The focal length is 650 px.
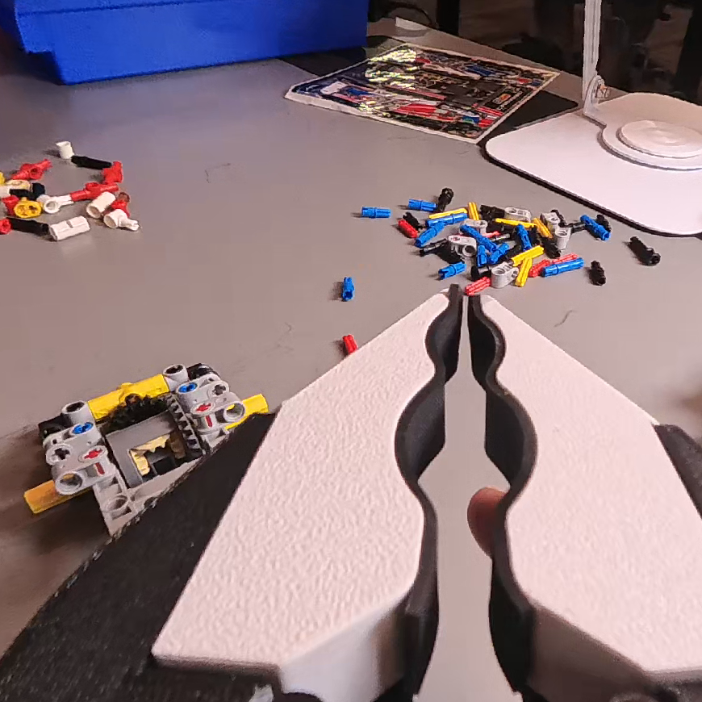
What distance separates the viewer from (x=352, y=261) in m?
0.335

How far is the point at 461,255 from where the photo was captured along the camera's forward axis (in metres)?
0.330

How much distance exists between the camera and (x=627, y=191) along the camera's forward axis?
1.253 ft

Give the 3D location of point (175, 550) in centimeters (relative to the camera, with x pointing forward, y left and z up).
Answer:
(8.0, 1.9, -2.3)

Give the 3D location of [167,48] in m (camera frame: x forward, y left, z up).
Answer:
(0.554, 0.136, 0.241)

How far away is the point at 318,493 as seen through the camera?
8.5 cm

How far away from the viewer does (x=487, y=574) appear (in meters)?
0.193

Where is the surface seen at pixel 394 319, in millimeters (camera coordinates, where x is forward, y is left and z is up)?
(296, -23, 15)

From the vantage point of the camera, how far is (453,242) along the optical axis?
33.2 centimetres

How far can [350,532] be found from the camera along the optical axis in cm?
7.9

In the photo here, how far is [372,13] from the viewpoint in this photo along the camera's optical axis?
705 millimetres

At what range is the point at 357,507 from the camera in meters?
0.082
